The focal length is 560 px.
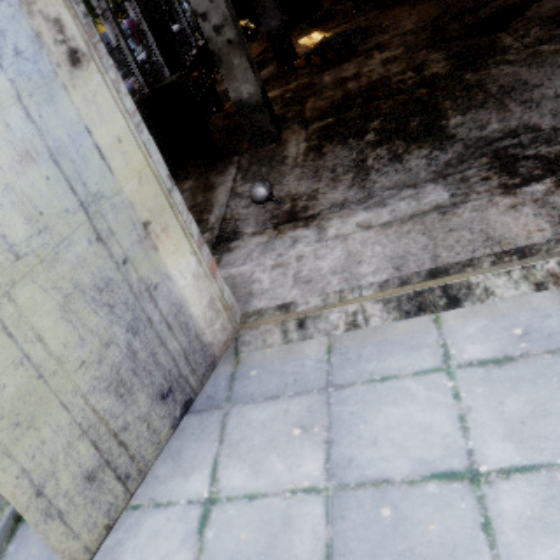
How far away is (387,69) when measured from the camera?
38.4ft

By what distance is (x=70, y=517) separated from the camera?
4181mm

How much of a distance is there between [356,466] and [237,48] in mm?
7668

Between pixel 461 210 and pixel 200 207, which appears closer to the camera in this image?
pixel 461 210

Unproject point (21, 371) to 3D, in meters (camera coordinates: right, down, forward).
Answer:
(-1.86, 0.66, 3.83)

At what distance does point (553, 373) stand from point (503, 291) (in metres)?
1.03

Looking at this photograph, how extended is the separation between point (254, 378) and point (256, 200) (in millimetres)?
3566

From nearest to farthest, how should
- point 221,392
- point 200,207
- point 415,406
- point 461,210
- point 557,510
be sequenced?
point 557,510
point 415,406
point 221,392
point 461,210
point 200,207

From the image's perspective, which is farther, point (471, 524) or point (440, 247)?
point (440, 247)

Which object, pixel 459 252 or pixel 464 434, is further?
pixel 459 252

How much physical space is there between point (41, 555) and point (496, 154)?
6.59 metres

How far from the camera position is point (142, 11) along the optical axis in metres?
14.3

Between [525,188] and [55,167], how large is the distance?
16.1 ft

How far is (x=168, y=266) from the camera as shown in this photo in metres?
5.19

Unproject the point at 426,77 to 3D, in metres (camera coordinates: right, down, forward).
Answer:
(2.55, -3.66, 10.41)

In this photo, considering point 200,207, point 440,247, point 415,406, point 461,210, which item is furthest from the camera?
point 200,207

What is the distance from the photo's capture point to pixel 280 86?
45.6 feet

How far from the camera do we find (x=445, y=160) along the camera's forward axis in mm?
7624

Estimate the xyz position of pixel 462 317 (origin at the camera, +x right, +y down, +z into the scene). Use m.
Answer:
(1.57, 0.31, 5.34)

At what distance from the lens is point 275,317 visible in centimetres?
610

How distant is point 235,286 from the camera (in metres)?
6.96

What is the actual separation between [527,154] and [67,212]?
212 inches

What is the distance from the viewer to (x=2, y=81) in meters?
3.72
